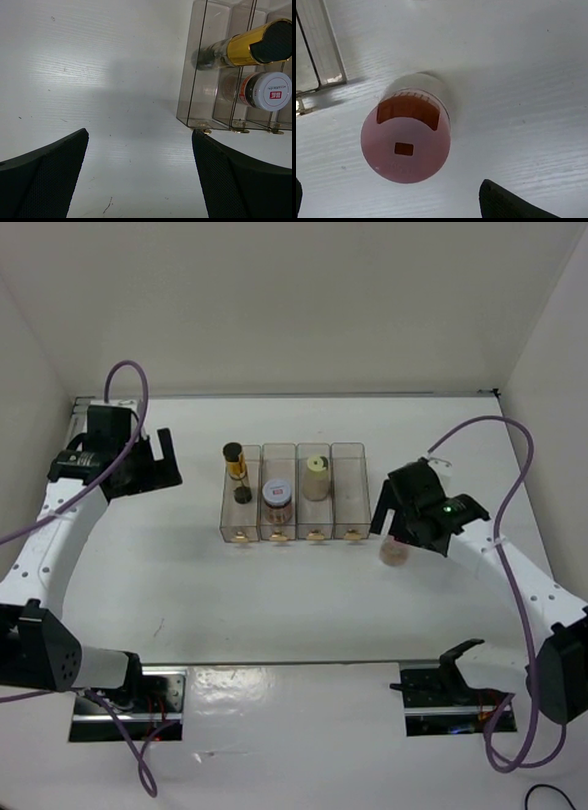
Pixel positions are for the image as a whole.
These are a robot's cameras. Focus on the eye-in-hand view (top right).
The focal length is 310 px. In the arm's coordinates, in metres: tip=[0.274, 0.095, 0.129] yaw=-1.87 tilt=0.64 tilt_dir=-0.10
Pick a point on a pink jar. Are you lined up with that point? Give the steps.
Pink jar: at (404, 138)
Where the gripper would land if lowered straight down: (394, 176)
Error right in the picture ≈ 0.006 m
Error up in the picture ≈ 0.022 m
Picture right, in the arm's axes = (cos(yaw), sin(yaw)) = (cos(-1.87), sin(-1.87)) = (-0.295, -0.956)
Picture up, in the arm's axes = (-sin(yaw), cos(yaw)) = (0.956, -0.295)
Move = error right × picture right + error up × picture up = 0.006 × (-0.295, -0.956) + 0.022 × (0.956, -0.295) = (0.019, -0.012) m
Target = tip + move = (0.274, 0.095) + (0.019, -0.012) = (0.293, 0.083) m
Length of the move = √(0.019² + (-0.012)²) = 0.022 m
Lined up (within 0.02 m)? 0.022 ≥ 0.02, so no
